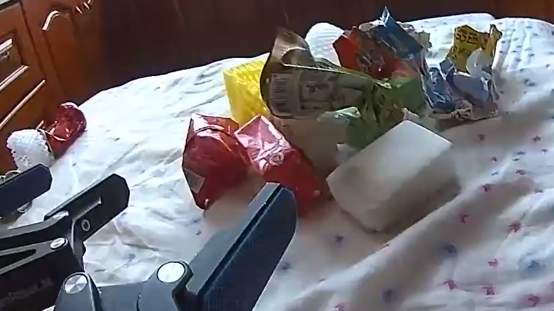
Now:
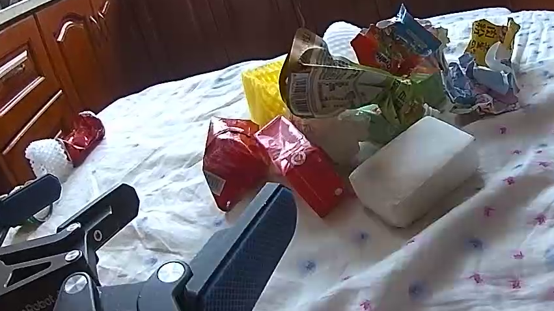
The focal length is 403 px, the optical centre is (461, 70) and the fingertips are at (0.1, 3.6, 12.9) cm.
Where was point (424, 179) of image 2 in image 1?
[401, 183]
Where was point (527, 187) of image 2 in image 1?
[503, 194]
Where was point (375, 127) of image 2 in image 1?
[354, 130]
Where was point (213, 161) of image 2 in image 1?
[193, 159]
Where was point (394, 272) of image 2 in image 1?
[369, 276]
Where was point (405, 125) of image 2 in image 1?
[383, 129]
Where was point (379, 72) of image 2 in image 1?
[359, 75]
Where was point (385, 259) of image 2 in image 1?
[360, 262]
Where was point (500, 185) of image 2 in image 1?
[476, 192]
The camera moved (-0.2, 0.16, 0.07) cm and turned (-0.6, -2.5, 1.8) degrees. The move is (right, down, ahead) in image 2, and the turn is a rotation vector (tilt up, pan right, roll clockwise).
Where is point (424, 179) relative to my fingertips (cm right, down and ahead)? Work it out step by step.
Same point in image 1: (401, 183)
Lens distortion: small
Corrected for the turn = (401, 183) rotated by (0.6, 2.5, -1.8) degrees = (422, 179)
Disparity in x = 422 − 424 = -2 px, too small to triangulate
Depth ≈ 24.1 cm
Right of the camera ≈ -2.3 cm
Down from the camera ≈ 6.7 cm
From the fingertips = (right, down, depth) − fingertips = (-2.3, 6.7, 24.1) − (0.1, 3.6, 12.9) = (-2.4, 3.1, 11.2) cm
Between the fingers? no
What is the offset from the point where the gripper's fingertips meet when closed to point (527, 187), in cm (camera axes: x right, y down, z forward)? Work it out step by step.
Same point in image 1: (503, 194)
Lens distortion: small
Corrected for the turn = (503, 194) rotated by (0.6, 2.5, -1.8) degrees = (525, 188)
Disparity in x = 525 − 527 = -2 px, too small to triangulate
Depth ≈ 24.9 cm
Right of the camera ≈ 4.2 cm
Down from the camera ≈ 7.5 cm
From the fingertips = (right, down, depth) − fingertips = (4.2, 7.5, 24.9) − (0.1, 3.6, 12.9) = (4.1, 3.9, 12.0) cm
Between the fingers? no
